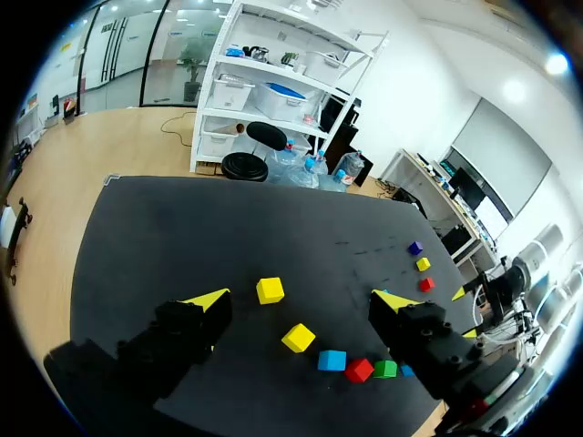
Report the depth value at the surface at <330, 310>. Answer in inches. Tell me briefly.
The distance from the camera to the surface at <330, 310> is 11.8 in.
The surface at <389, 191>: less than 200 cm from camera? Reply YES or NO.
NO
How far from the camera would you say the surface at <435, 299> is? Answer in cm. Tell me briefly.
Along the camera's viewing axis, the surface at <435, 299> is 43.5 cm out.
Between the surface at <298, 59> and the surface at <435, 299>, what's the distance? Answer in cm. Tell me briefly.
The Euclidean distance from the surface at <298, 59> to the surface at <435, 299> measures 164.1 cm.
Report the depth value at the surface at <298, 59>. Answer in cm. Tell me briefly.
The depth of the surface at <298, 59> is 105.7 cm.
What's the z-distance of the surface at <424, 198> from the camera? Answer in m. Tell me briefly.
The distance from the camera to the surface at <424, 198> is 2.936 m.
